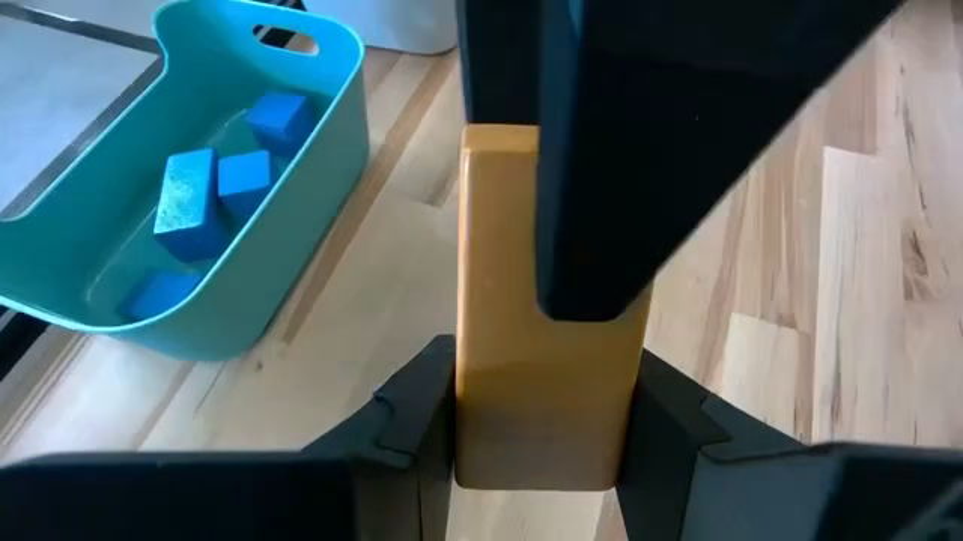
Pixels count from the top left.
How big is the block located at x=191, y=235 along its longest side?
2.6 inches
The block located at x=191, y=235 width?
1.3 inches
Depth to the blue bin, please.
10.9 inches
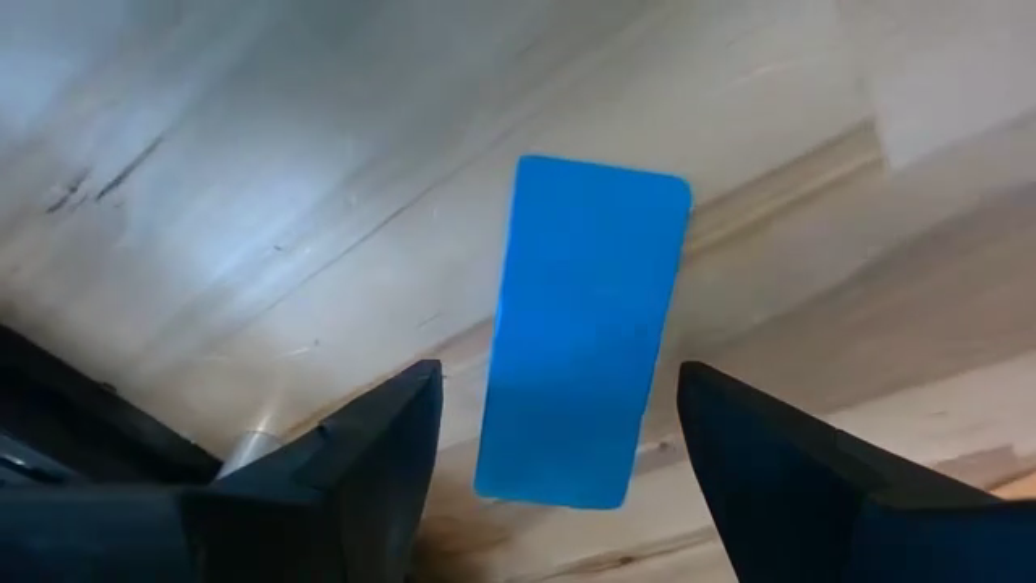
The blue block width?
1.2 inches
Depth to the blue block, please.
3.5 inches
